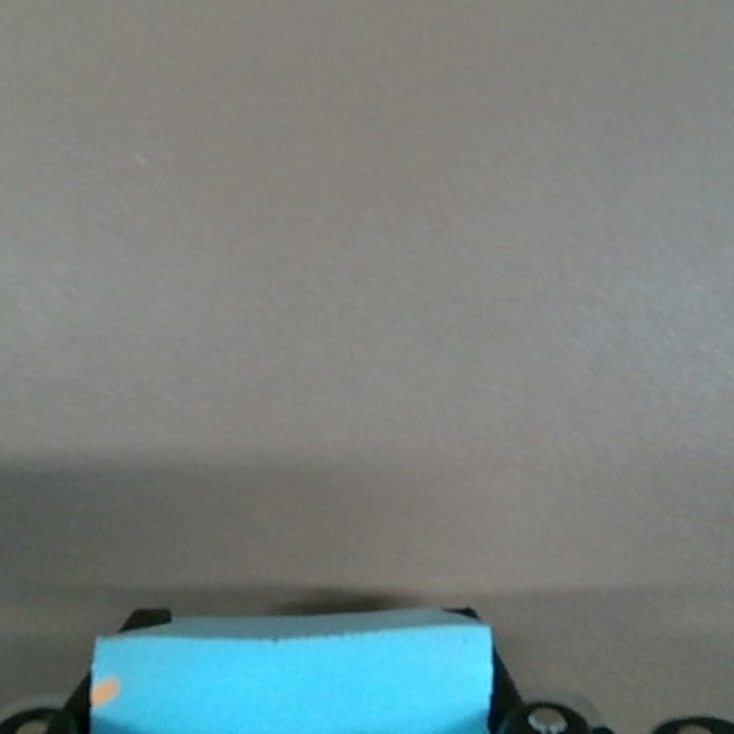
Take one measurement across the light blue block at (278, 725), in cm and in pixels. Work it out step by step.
True size ≈ 5.7 cm
Endpoints: (92, 725), (486, 725)
Size in the image = 486 - 92 = 394 px
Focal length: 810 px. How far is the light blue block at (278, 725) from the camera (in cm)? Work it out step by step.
Depth = focal length × true size / size in the image = 810 × 5.7 / 394 = 11.7 cm
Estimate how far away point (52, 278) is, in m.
0.209
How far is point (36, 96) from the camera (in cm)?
21.3
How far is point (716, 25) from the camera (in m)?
0.200
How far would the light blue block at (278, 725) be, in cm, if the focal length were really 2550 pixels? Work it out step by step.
Depth = focal length × true size / size in the image = 2550 × 5.7 / 394 = 36.9 cm
